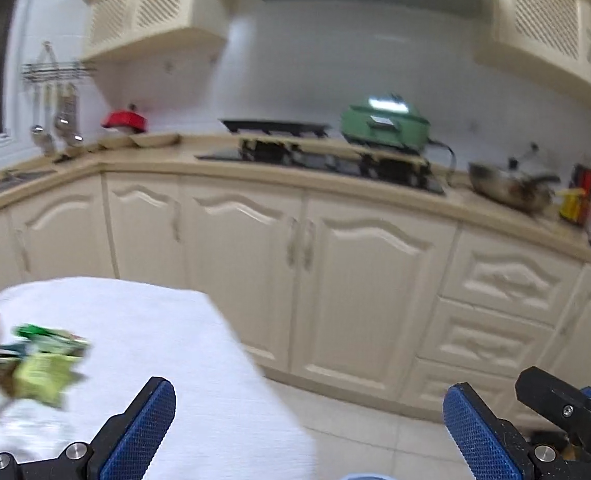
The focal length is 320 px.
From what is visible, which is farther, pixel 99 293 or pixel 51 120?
pixel 51 120

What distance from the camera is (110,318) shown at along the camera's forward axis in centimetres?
37.3

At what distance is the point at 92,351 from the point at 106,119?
1.656 meters

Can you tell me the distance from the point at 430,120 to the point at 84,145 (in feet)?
5.402

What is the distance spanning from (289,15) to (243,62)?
0.306 m

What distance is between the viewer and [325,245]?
38.29 inches

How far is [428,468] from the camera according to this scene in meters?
0.846

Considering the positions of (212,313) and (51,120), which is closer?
(212,313)

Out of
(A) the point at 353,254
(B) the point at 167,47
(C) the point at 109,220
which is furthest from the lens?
(B) the point at 167,47

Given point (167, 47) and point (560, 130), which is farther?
point (167, 47)

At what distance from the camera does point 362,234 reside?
3.037ft

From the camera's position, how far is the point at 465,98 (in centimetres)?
117.8

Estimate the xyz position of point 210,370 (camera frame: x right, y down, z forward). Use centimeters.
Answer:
(-8.6, 12.6, 30.5)

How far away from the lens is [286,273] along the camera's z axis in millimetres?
1046

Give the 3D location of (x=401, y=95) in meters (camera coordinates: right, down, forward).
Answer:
(0.428, -0.614, 1.261)

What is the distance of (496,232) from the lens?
0.801 m

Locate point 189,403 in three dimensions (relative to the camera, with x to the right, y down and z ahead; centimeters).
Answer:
(-9.6, 14.2, 26.2)

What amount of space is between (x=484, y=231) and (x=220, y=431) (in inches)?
32.86

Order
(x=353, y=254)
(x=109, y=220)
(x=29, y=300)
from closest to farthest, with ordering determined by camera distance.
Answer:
(x=29, y=300), (x=353, y=254), (x=109, y=220)

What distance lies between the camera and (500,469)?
60 millimetres

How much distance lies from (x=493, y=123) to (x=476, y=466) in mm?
1456

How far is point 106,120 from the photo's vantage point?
4.986ft

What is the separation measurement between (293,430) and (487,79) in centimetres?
145.3
